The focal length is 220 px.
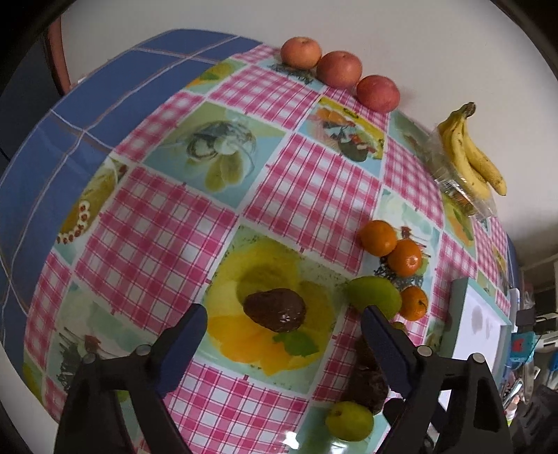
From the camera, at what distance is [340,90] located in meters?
0.295

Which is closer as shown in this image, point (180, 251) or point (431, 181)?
point (180, 251)

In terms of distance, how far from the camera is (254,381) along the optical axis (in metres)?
0.146

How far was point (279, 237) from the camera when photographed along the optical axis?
0.606 ft

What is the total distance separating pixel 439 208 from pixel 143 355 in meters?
0.365

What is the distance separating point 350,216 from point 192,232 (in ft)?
0.503

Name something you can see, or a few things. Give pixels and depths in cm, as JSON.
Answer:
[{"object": "dark round fruit", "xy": [275, 309], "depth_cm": 14.0}]

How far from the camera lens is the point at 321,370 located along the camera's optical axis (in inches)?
6.36

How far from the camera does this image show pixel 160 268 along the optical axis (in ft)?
0.498

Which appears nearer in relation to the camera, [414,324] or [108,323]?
[108,323]

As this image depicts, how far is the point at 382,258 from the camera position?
0.210 meters

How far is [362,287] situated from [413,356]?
0.341 ft

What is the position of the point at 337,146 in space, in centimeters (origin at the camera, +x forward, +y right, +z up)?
(23.3, 6.6, 11.9)

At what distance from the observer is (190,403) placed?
126mm

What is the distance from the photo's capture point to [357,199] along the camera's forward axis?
0.221 m

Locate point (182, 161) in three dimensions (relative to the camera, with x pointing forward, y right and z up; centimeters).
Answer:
(18.1, -9.7, 8.2)

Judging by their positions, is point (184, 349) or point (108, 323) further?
point (108, 323)

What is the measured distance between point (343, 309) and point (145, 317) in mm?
169
